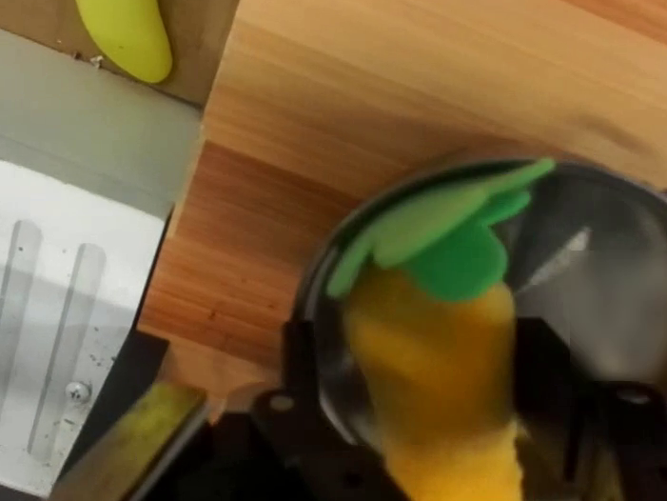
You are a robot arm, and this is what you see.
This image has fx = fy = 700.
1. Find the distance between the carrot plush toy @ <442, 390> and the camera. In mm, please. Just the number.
158
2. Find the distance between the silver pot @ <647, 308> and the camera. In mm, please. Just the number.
180
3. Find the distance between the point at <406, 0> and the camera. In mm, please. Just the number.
170
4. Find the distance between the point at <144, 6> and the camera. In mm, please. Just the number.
256
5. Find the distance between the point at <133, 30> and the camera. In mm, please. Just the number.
260
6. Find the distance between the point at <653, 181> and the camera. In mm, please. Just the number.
192
